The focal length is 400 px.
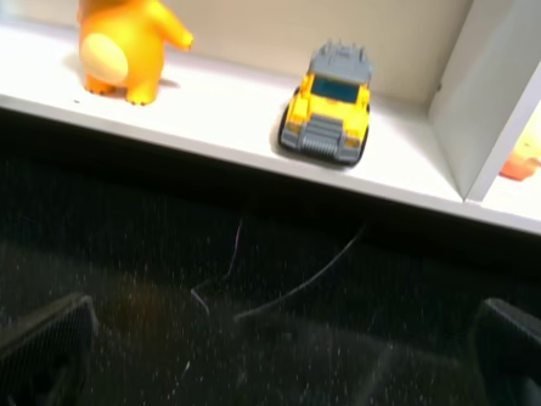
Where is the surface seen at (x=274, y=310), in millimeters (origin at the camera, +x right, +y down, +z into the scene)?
(3, 80, 294)

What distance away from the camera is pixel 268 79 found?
0.42 metres

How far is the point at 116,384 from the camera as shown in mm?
229

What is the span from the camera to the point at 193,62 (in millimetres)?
432

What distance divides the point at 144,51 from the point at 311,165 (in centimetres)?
15.3

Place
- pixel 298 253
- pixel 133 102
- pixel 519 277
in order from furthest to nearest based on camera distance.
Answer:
1. pixel 519 277
2. pixel 298 253
3. pixel 133 102

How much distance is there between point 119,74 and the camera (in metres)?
0.30

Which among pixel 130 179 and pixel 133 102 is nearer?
pixel 133 102

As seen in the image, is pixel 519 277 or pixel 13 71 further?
pixel 519 277

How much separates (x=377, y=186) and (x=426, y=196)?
35 millimetres

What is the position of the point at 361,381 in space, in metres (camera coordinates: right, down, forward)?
(0.060, 0.117, 0.260)

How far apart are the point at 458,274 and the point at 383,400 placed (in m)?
0.16

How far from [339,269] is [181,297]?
0.14 metres

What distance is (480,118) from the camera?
29.1cm

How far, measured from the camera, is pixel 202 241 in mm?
343

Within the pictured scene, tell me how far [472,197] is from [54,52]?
0.41m

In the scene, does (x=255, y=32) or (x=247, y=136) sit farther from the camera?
(x=255, y=32)

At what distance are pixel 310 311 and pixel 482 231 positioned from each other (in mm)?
241

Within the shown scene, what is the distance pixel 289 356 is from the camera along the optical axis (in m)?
0.27

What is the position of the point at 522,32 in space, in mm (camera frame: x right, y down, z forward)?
(163, -111, 258)

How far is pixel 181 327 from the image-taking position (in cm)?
26.9

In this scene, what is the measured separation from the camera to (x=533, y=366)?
7.9cm

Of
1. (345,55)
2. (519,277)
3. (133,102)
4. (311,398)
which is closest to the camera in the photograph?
(311,398)
